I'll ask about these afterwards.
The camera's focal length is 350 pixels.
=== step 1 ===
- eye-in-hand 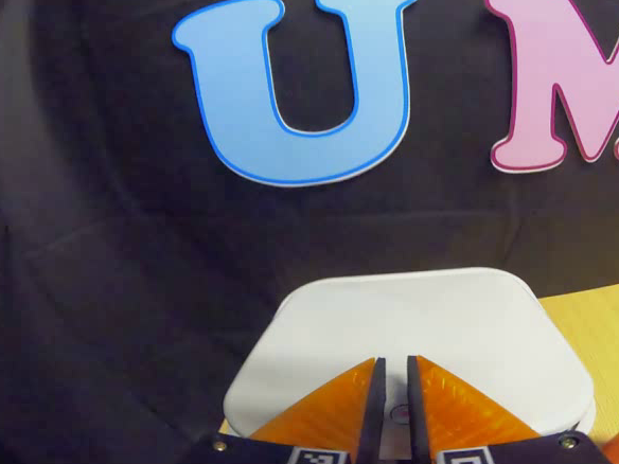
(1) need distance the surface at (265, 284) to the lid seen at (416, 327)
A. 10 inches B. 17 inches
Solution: B.
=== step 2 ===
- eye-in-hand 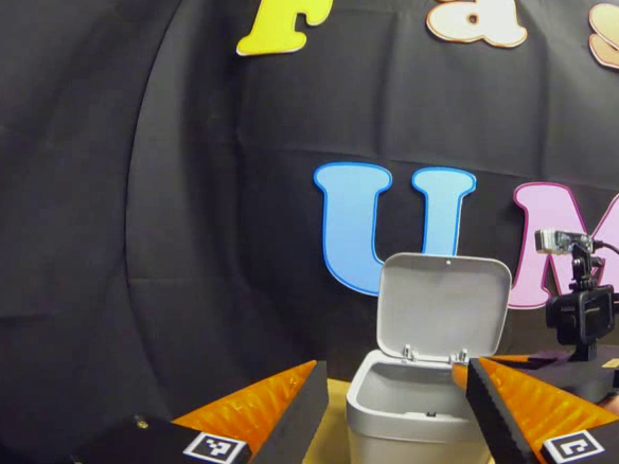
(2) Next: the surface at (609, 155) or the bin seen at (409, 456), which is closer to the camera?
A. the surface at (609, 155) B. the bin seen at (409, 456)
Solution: B.
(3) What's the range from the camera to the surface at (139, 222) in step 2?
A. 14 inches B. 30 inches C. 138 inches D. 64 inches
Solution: B.
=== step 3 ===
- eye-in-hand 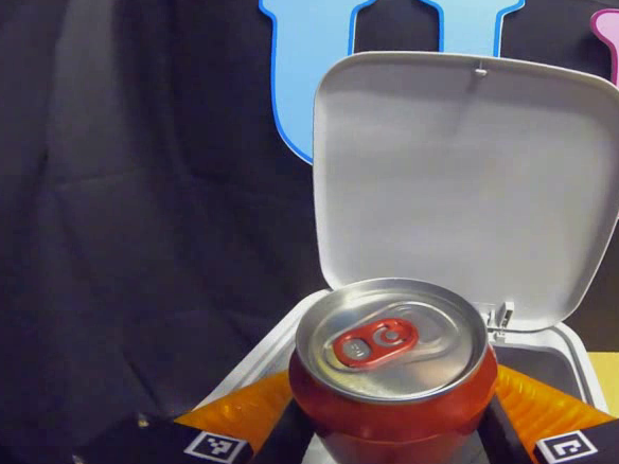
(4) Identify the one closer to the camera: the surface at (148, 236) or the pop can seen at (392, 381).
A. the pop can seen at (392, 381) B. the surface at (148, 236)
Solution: A.
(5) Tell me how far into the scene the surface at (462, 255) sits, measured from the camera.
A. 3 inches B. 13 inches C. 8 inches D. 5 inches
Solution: C.
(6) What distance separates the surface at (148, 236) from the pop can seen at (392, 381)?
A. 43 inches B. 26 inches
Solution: B.
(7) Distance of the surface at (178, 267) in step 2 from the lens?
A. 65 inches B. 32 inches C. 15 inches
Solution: B.
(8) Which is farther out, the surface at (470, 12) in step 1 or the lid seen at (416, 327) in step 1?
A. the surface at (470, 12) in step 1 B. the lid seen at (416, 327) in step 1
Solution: A.
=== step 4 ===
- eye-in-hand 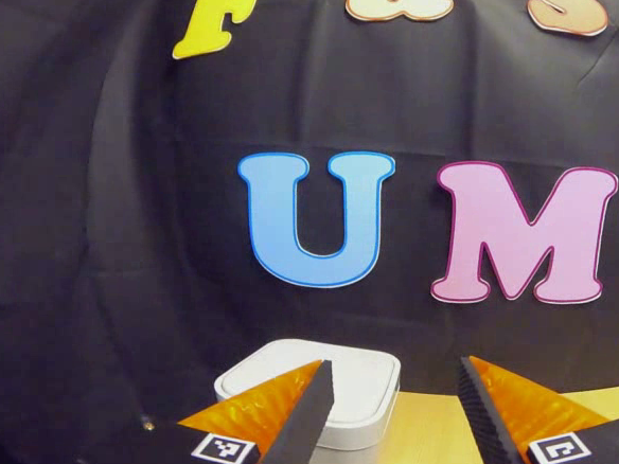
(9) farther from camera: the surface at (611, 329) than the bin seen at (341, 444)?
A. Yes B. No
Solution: A.
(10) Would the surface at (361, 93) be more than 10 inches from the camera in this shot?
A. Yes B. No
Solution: A.
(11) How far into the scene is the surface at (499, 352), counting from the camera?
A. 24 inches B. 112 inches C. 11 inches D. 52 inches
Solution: A.
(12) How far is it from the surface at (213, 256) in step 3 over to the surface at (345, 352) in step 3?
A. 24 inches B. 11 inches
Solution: A.
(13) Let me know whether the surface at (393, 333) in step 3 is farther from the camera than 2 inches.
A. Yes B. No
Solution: A.
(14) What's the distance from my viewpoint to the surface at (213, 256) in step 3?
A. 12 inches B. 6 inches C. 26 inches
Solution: C.
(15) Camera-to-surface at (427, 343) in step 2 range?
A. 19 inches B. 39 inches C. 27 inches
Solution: A.
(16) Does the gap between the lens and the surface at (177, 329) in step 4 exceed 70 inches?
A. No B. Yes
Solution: A.
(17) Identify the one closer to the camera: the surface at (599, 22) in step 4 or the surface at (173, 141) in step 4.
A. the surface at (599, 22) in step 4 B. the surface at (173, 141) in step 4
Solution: A.
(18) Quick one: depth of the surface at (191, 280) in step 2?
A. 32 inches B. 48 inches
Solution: A.
